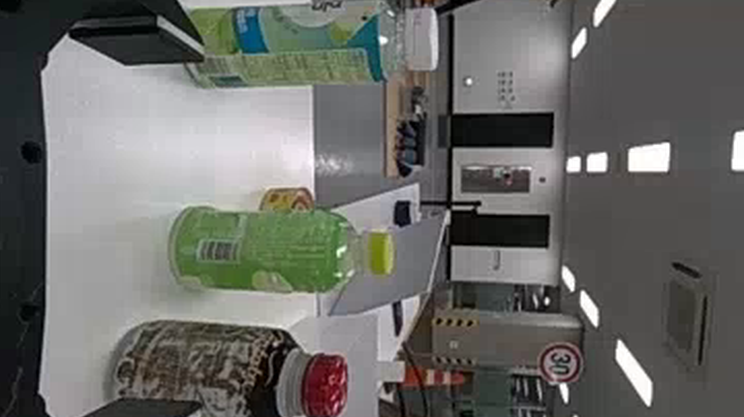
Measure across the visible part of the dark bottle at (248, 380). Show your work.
Physical size: about 13.4 cm
Edge pixels: (114, 371), (345, 388)
Size in the image = sqrt((345 - 114)^2 + (388 - 371)^2) = 232 px
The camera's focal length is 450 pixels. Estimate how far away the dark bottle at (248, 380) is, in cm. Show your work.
Distance from the camera = focal length * physical size / size in the image = 450 * 13.4 / 232 = 26.0 cm
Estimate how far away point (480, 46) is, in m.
8.850
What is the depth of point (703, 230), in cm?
345.6
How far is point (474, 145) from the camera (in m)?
9.232
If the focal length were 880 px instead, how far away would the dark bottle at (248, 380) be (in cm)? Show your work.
Distance from the camera = focal length * physical size / size in the image = 880 * 13.4 / 232 = 50.8 cm
